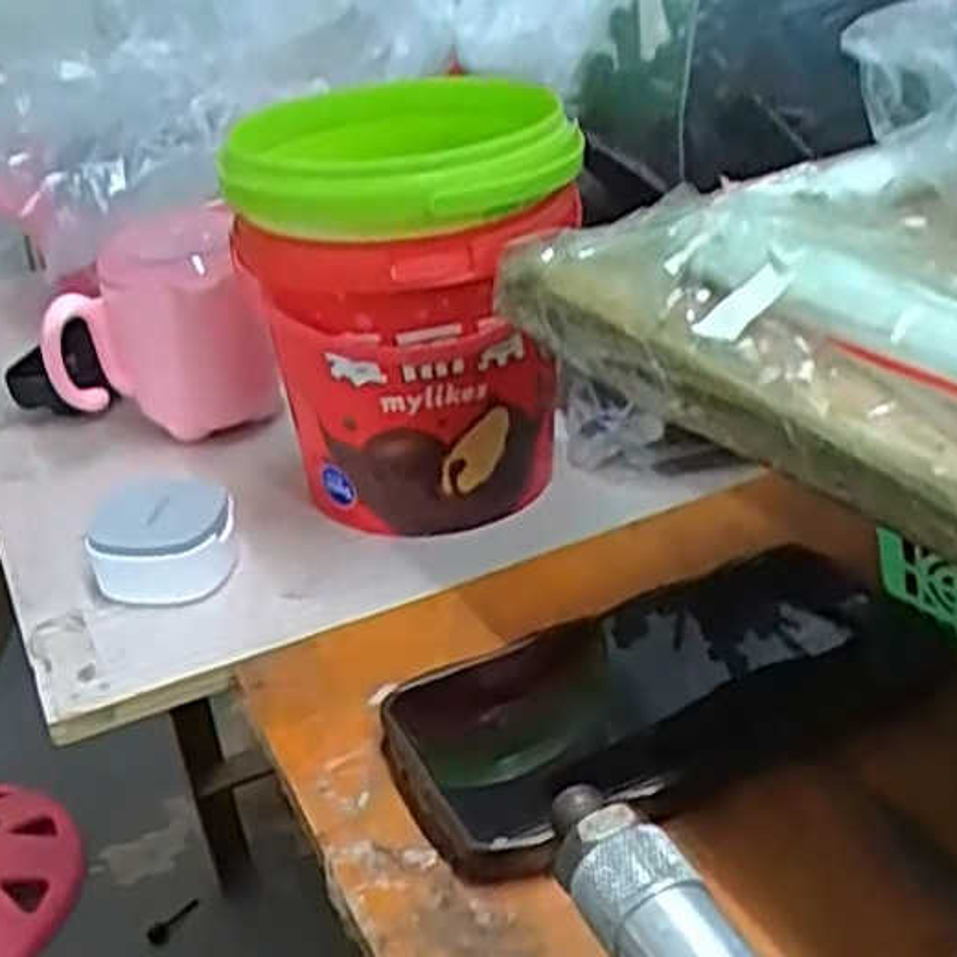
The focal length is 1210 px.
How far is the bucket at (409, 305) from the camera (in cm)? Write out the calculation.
Edges: (406, 78), (406, 537)
Real span ~ 18.5 cm
Span in the image = 537 - 78 = 459 px
Distance = focal length * real span / span in the image = 1210 * 18.5 / 459 = 48.8 cm
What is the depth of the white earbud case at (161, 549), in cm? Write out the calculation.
Edges: (84, 543), (239, 543)
Real span ~ 6.2 cm
Span in the image = 239 - 84 = 155 px
Distance = focal length * real span / span in the image = 1210 * 6.2 / 155 = 48.4 cm
